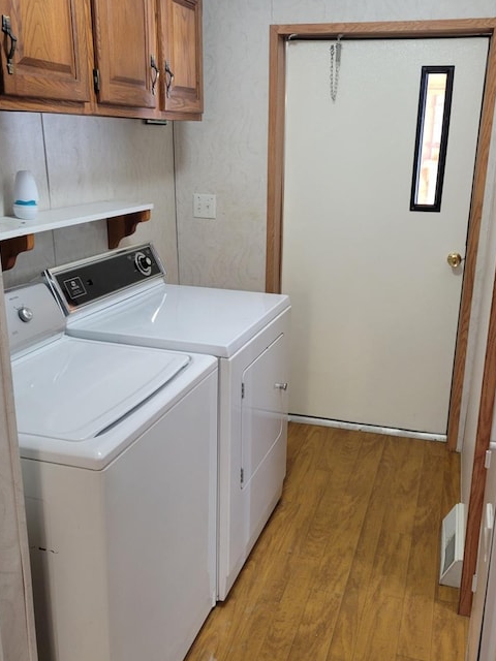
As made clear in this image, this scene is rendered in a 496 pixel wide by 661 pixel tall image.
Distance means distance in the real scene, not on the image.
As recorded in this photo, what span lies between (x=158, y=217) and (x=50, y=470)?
191 cm

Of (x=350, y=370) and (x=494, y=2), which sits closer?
(x=494, y=2)

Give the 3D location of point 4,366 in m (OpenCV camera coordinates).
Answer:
(-0.43, 0.06, 1.13)

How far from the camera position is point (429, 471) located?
116 inches

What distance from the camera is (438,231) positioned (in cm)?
296

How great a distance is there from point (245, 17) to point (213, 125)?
0.50 meters

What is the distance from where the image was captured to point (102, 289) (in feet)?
7.58

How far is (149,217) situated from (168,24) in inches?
28.7

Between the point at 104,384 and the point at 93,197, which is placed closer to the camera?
the point at 104,384

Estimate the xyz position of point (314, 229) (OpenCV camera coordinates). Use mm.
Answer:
(338, -509, 3131)

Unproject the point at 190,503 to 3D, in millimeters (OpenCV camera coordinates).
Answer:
(-163, 496, 1790)

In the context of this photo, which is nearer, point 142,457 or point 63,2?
point 142,457

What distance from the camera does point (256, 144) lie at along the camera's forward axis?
302cm

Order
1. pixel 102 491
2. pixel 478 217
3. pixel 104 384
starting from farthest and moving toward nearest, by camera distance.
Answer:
1. pixel 478 217
2. pixel 104 384
3. pixel 102 491

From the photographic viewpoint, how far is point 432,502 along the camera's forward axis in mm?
2710

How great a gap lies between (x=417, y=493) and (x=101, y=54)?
7.12ft

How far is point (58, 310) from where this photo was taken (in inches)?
80.3

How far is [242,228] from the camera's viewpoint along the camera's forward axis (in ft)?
10.3

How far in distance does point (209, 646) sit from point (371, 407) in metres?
1.67

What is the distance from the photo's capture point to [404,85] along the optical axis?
284 centimetres

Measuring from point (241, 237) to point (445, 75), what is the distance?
1208 mm

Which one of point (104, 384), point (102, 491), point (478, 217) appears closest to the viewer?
point (102, 491)

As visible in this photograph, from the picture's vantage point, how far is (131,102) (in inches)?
83.9
